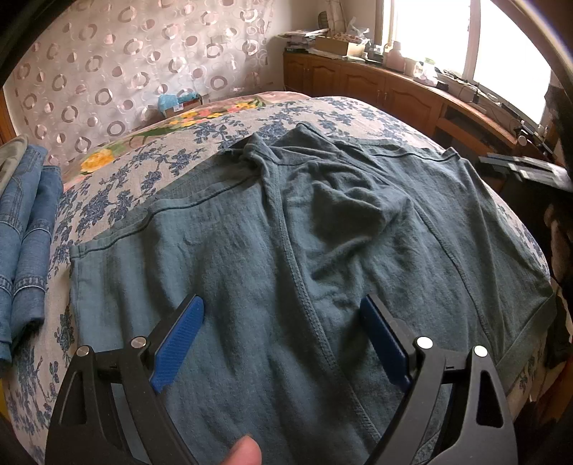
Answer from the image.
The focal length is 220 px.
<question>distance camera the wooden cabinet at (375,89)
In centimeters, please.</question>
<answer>About 105.8 cm from the camera.</answer>
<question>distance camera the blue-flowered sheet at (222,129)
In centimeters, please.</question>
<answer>About 25.1 cm from the camera.</answer>
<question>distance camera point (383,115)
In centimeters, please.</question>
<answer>About 29.4 cm from the camera.</answer>
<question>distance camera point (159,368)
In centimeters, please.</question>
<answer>About 6.0 cm from the camera.</answer>
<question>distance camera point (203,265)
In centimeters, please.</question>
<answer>About 13.4 cm from the camera.</answer>
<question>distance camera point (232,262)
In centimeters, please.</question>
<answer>About 13.5 cm from the camera.</answer>
